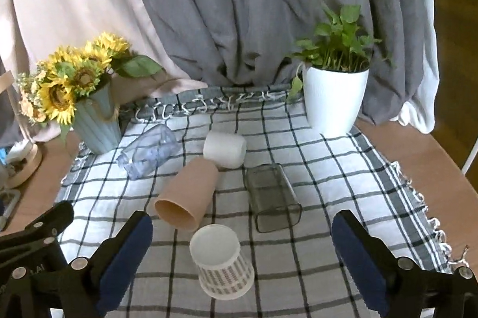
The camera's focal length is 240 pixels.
If a box is put right beside the white potted plant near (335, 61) on its left-hand side in the picture, is it horizontally closer to the white cup near (226, 150) than the white potted plant is?
Answer: yes
To group a napkin with the white potted plant, which side of the photo, right or left, should it be placed on?
Answer: right
Pulled directly away from the camera, would the houndstooth paper cup near (226, 274) lead the way ahead of the white potted plant?
Answer: no
If the only one of the white potted plant and the houndstooth paper cup near (226, 274) left unmoved is the one nearest the lens, is the houndstooth paper cup near (226, 274) left unmoved?
Answer: yes
